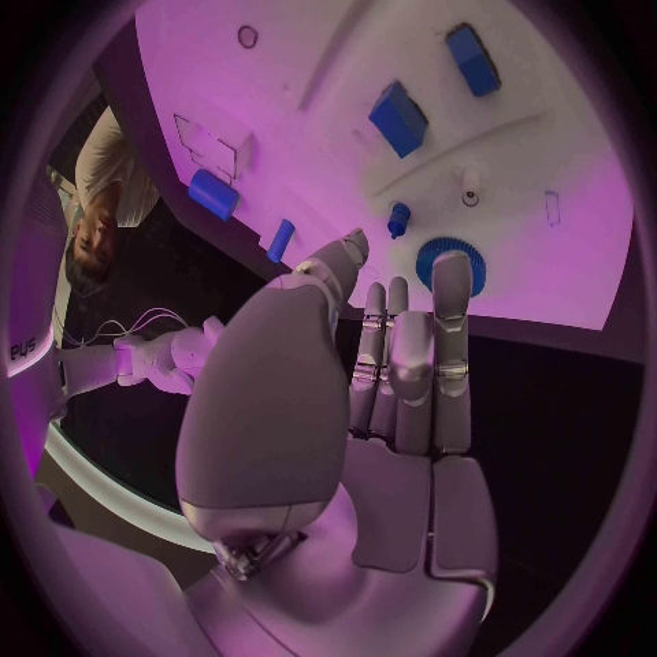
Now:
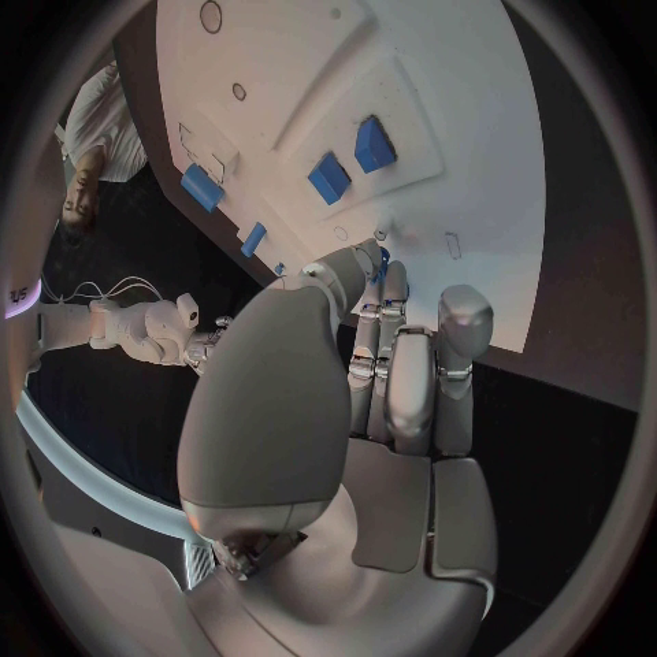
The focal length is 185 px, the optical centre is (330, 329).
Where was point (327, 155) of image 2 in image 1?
[392, 87]
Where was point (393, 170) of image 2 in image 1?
[493, 102]
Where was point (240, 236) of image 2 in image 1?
[262, 243]
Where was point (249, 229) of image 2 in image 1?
[274, 231]
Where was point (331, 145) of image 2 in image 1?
[398, 73]
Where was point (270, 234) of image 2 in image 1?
[300, 231]
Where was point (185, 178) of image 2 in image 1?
[192, 187]
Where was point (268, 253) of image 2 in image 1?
[299, 257]
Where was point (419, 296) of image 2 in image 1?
[498, 278]
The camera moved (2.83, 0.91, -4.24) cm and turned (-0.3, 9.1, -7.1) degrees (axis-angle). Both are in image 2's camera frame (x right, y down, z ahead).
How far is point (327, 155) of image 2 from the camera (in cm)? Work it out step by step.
Match in image 1: (392, 87)
Lens distortion: too large to triangulate
Estimated depth ≈ 9.2 cm
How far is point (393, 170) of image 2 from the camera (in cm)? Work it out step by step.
Match in image 1: (493, 102)
Lens distortion: too large to triangulate
Estimated depth ≈ 8.4 cm
